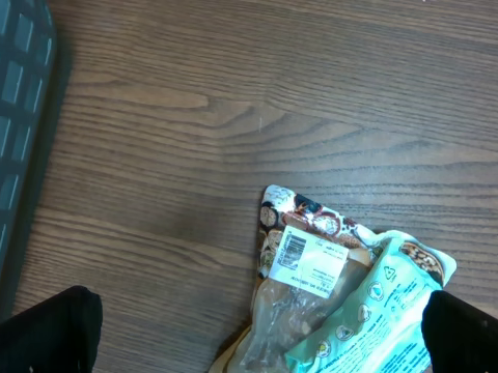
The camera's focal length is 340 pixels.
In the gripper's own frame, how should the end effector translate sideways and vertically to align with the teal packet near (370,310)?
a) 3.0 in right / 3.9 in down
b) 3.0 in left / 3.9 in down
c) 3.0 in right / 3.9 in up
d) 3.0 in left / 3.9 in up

a

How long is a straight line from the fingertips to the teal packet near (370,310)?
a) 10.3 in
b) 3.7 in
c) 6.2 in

c

